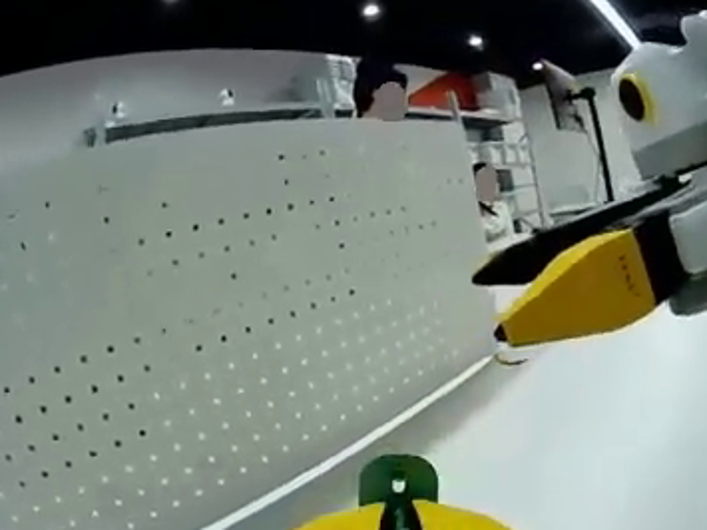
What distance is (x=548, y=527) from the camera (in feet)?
0.84

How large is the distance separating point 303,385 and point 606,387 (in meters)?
0.37

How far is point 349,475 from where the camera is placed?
1.333ft

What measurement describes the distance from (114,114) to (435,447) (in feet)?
7.32

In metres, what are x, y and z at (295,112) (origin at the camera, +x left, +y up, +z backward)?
(0.404, 1.040, -2.730)

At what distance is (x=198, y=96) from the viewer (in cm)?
278.7

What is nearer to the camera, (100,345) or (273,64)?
(100,345)

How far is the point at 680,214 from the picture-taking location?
0.335ft

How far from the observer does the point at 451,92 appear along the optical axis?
365.7 centimetres

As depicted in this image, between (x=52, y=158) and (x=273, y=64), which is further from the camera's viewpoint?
(x=273, y=64)

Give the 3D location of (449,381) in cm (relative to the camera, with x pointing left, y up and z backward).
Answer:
(-13.2, -16.1, -55.9)

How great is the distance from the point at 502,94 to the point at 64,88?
4.65 metres

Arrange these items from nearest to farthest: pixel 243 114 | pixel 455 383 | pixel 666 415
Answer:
pixel 666 415
pixel 455 383
pixel 243 114

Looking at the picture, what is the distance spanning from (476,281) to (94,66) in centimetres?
310.7

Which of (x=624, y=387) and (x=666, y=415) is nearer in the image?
(x=666, y=415)

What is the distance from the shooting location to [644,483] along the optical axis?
0.853ft

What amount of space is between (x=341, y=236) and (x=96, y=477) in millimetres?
344

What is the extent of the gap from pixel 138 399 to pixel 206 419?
0.222 ft

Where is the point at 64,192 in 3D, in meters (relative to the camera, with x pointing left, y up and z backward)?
(0.237, 0.065, -0.283)

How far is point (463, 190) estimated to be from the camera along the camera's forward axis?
0.59 m

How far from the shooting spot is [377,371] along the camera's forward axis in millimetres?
479

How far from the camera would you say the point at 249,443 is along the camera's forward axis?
37.4 cm

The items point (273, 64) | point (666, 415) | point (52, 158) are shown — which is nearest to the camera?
point (52, 158)
